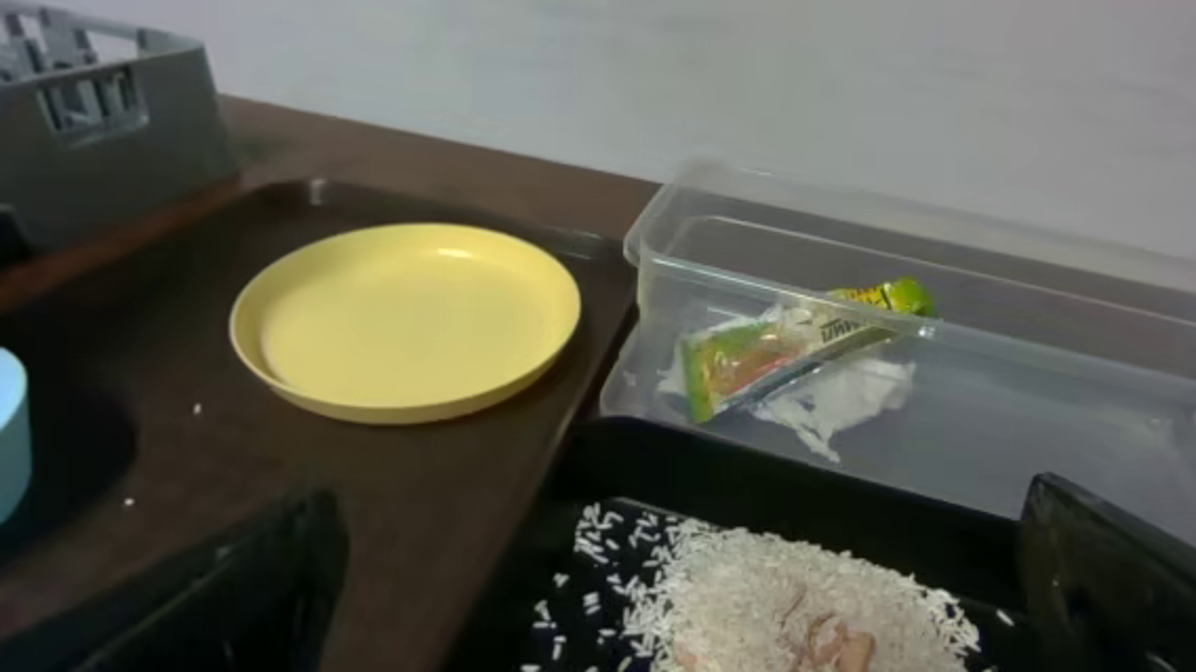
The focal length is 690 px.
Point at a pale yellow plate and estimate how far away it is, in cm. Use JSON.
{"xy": [405, 323], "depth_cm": 39.5}
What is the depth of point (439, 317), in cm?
40.3
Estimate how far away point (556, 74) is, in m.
0.600
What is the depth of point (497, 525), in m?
0.283
